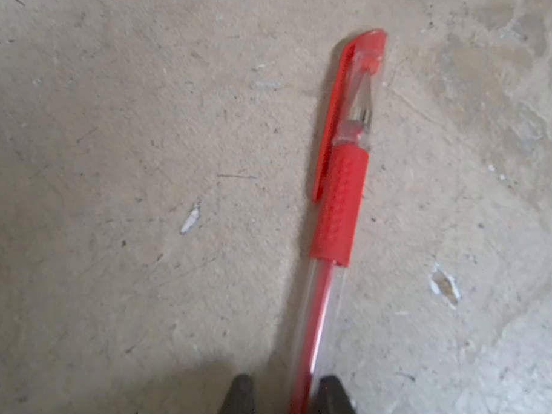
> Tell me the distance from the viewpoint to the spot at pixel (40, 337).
around 0.105 m
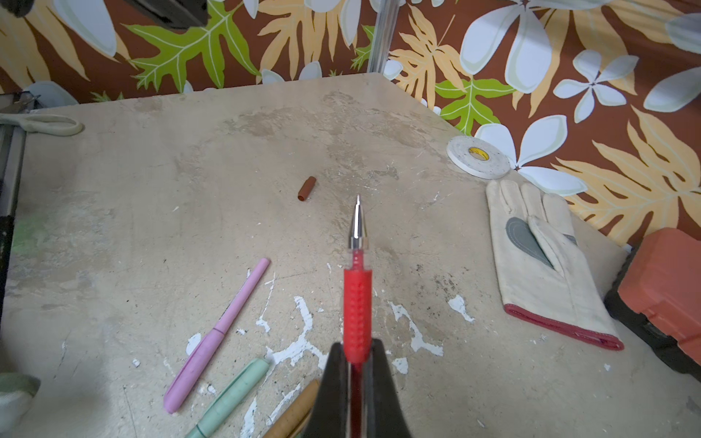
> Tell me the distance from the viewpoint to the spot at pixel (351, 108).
around 0.536 m
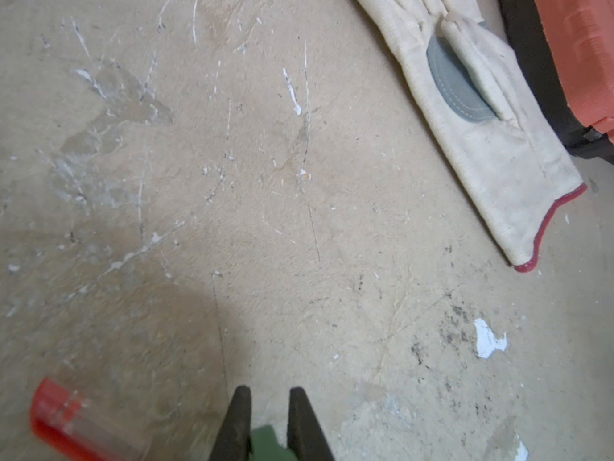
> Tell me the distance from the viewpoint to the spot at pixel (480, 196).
around 0.206 m
